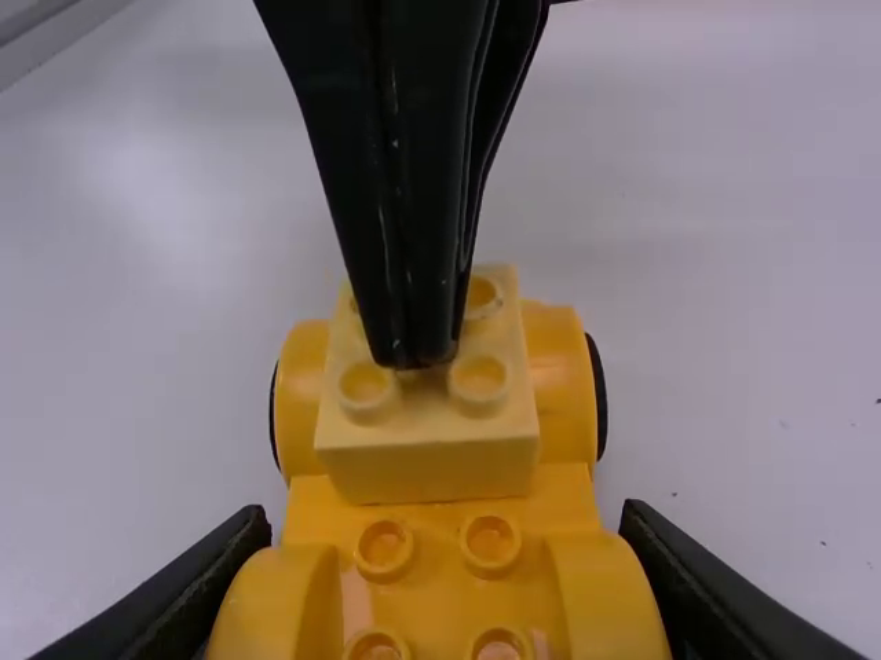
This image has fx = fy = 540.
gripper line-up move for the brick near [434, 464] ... left 0.1 inches, up 0.7 inches
